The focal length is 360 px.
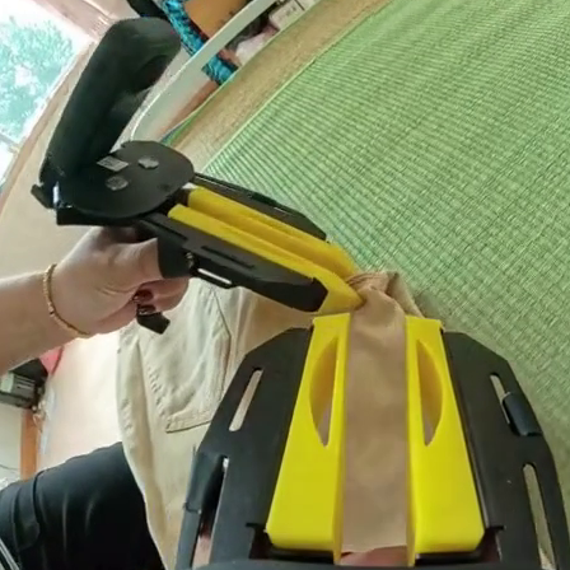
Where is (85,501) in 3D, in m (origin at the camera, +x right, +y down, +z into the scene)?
(-0.238, 0.226, 0.333)

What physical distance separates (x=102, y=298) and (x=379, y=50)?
41.4cm

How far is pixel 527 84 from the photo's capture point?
8.91 inches

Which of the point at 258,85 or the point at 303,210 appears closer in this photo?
the point at 303,210

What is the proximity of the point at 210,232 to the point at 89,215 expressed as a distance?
0.199 feet

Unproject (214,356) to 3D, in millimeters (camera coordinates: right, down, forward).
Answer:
(-58, 56, 285)

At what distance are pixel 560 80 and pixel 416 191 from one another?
158mm

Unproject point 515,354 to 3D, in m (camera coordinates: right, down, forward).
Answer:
(0.123, 0.036, 0.162)

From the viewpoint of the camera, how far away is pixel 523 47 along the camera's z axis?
243 millimetres

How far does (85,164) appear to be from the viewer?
18.2 cm

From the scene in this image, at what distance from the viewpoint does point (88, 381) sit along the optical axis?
7.052 feet

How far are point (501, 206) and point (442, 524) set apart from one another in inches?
8.37

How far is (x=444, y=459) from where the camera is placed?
0.064m

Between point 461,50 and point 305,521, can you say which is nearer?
point 305,521

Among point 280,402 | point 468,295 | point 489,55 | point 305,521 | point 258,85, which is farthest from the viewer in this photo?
point 258,85

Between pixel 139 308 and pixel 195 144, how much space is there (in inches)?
19.09

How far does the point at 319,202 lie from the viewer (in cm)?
32.4

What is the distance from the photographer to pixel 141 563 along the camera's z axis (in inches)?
12.41

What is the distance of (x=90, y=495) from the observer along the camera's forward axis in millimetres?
338

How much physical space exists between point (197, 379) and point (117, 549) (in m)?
0.240

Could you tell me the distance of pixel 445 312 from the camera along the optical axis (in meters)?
0.201

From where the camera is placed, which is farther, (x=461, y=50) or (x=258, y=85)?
(x=258, y=85)

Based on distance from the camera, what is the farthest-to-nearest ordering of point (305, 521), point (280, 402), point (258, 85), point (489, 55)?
point (258, 85), point (489, 55), point (280, 402), point (305, 521)
